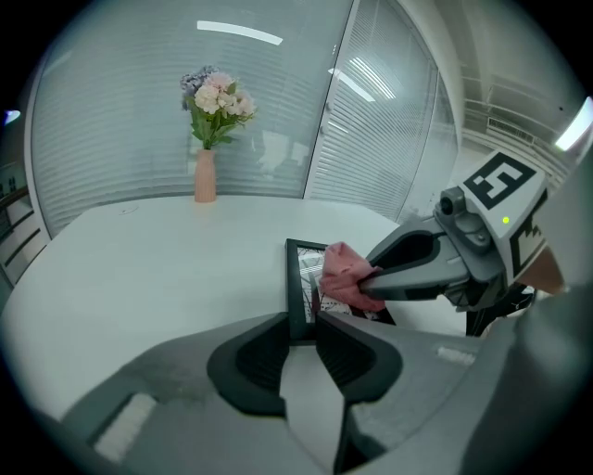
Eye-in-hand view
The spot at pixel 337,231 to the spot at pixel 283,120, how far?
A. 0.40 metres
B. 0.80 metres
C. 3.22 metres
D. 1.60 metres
A
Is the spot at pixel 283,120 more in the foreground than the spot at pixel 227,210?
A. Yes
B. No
B
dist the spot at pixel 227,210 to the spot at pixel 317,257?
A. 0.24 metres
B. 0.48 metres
A
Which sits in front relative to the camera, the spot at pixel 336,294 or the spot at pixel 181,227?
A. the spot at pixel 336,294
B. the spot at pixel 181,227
A
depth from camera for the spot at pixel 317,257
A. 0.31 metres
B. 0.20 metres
B
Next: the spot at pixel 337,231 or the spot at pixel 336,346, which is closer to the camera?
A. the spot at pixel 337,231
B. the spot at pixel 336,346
B
